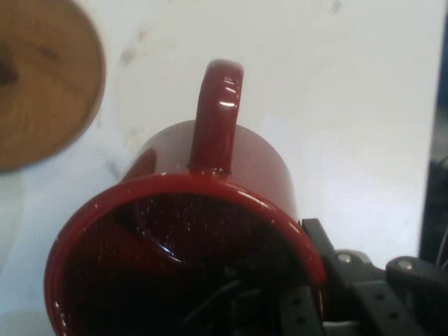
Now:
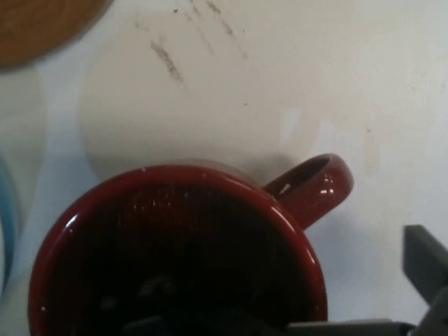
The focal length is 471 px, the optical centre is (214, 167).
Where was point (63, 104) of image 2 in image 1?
[37, 200]
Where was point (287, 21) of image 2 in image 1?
hidden
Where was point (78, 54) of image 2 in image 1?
[53, 167]
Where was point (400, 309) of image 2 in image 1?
out of view
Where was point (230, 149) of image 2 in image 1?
hidden
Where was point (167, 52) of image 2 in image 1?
[115, 170]
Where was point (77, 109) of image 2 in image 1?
[46, 204]
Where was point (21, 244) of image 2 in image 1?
out of view
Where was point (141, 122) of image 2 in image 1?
hidden
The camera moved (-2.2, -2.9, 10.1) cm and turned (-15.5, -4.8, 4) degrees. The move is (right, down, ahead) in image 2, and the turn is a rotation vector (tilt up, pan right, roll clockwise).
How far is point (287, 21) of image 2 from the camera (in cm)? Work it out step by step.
Same point in image 1: hidden, so can't triangulate
Depth by eye: about 22.6 cm
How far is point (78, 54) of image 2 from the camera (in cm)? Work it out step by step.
Same point in image 1: (53, 167)
Lens distortion: small
With the camera's turn undone = (53, 167) rotated by (15.5, 4.8, -4) degrees = (87, 48)
Parallax in x = 87 - 78 = 9 px, too small to triangulate
Depth by eye: about 23.0 cm
